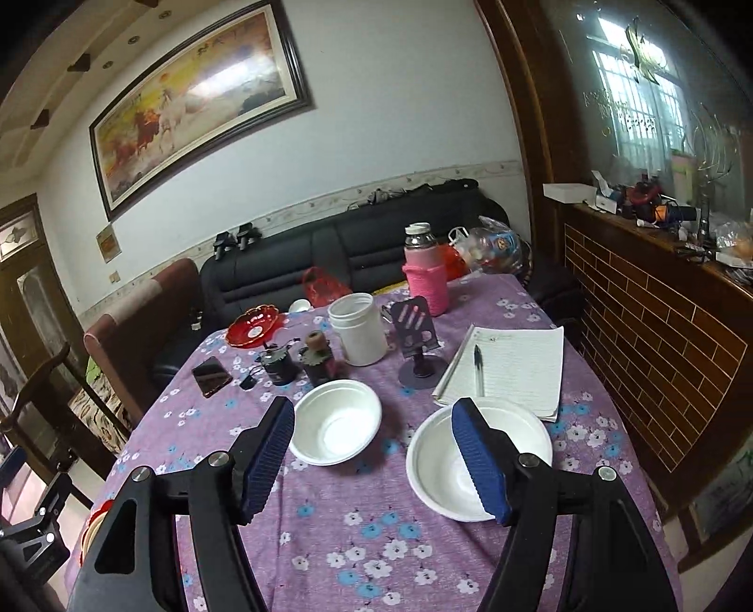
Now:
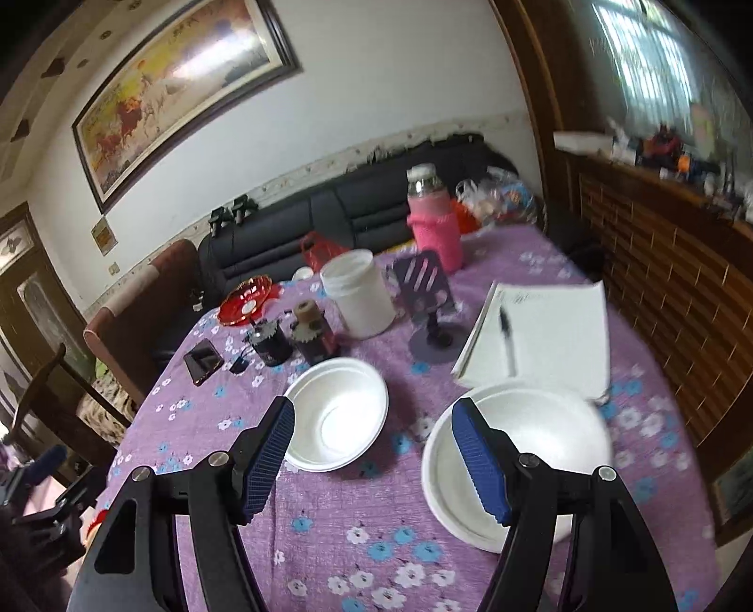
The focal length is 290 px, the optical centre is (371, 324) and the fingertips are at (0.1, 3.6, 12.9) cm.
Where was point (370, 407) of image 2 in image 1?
[366, 417]
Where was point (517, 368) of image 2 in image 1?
[485, 392]
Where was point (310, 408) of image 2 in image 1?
[315, 419]
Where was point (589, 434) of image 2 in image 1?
[540, 444]
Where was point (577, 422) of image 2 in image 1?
[532, 434]
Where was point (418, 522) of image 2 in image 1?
[402, 507]
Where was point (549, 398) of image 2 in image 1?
[510, 415]
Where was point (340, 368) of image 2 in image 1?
[341, 388]
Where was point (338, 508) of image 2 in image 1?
[337, 498]
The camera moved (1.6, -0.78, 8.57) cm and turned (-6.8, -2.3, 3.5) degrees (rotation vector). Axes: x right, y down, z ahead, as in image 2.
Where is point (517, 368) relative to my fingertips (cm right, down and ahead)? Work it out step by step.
Same point in image 1: (485, 392)
Lens distortion: too large to triangulate
Estimated depth: about 29.2 cm
Right of the camera: about 16.3 cm
Down from the camera: about 4.9 cm
Offset = (right, down, depth) - fingertips = (16.3, 4.9, 29.2) - (0.1, 3.6, 12.9) = (16.2, 1.3, 16.3) cm
Is that point where the fingertips would close? no
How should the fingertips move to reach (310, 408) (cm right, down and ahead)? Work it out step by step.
Same point in image 1: (315, 419)
Lens distortion: too large to triangulate
Estimated depth: about 33.5 cm
Right of the camera: about -7.4 cm
Down from the camera: about 10.1 cm
Offset = (right, down, depth) - fingertips = (-7.4, 10.1, 33.5) - (0.1, 3.6, 12.9) = (-7.5, 6.5, 20.6) cm
Is that point where the fingertips would close? no
